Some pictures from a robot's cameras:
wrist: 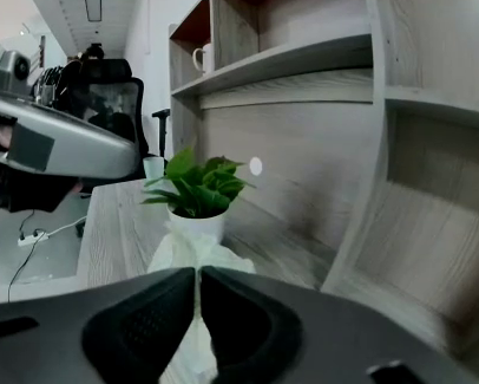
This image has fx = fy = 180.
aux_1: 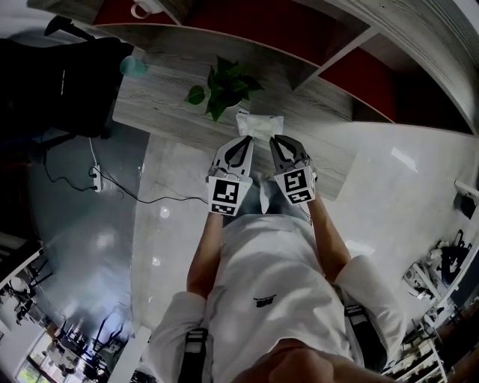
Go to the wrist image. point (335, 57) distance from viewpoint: 20.3 cm
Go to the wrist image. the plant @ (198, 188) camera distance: 24.4 cm
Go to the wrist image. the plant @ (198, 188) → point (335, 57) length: 26.9 cm
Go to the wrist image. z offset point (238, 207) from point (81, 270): 29.4 cm
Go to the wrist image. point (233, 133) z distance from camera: 54.0 cm
